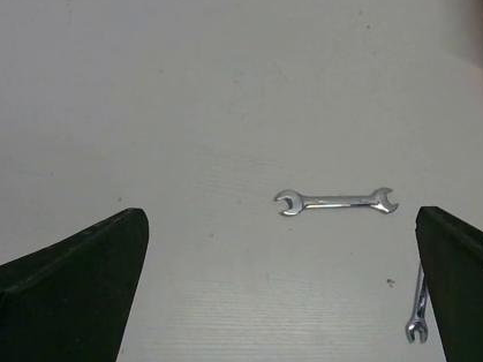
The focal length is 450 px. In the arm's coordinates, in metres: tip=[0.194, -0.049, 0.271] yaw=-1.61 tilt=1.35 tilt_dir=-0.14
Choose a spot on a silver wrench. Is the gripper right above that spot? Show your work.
Silver wrench: at (378, 201)
Where the gripper would land: (164, 317)
Error right in the picture: about 0.227 m
Error up in the picture: about 0.140 m
Picture right, in the arm's axes = (cos(yaw), sin(yaw)) = (cos(-1.61), sin(-1.61)) = (-0.039, -0.999)
Picture up, in the arm's axes = (-sin(yaw), cos(yaw)) = (0.999, -0.039)
Move = error right * picture right + error up * picture up = 0.227 * (-0.039, -0.999) + 0.140 * (0.999, -0.039) = (0.131, -0.232) m
Target = tip + move = (0.194, -0.049) + (0.131, -0.232) = (0.325, -0.281) m
Distance to move = sqrt(0.131^2 + (-0.232)^2) = 0.266 m
Lined up (within 0.02 m)? 0.266 >= 0.02, so no
